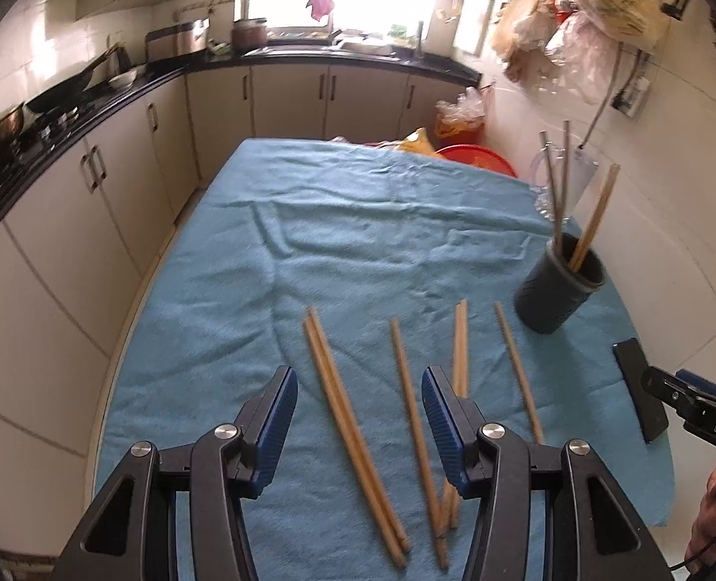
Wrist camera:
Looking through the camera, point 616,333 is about 33.3 cm away.
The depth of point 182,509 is 15.6 cm.
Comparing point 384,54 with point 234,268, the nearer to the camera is point 234,268.
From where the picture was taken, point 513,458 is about 6.3 cm away.
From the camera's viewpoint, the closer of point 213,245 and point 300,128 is point 213,245.
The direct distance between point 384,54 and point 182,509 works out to 170.7 cm.
